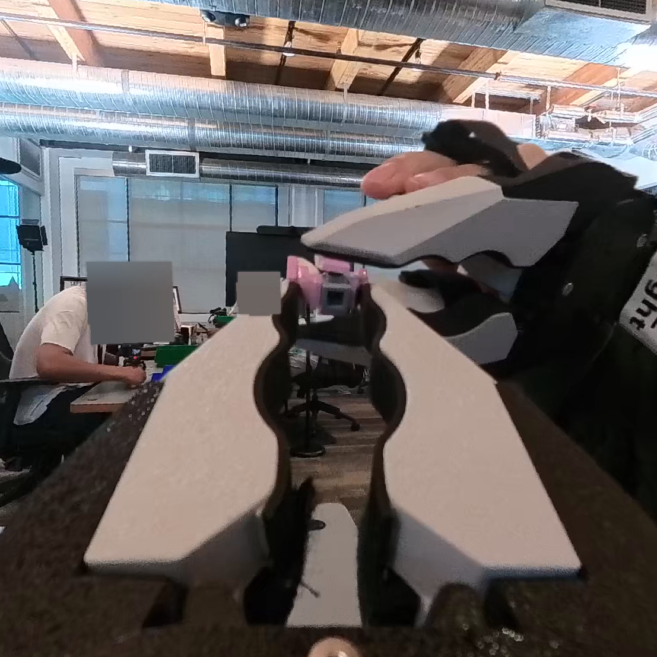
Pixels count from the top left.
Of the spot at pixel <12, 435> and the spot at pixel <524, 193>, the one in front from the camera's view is the spot at pixel <524, 193>.
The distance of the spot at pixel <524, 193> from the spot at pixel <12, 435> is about 235 centimeters.
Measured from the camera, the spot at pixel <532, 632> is 6 centimeters away.
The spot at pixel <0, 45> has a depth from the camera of 466 centimeters.
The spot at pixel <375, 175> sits 17 centimeters from the camera.
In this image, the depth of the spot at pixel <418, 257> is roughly 14 centimeters.
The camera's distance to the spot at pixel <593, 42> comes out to 286 centimeters.
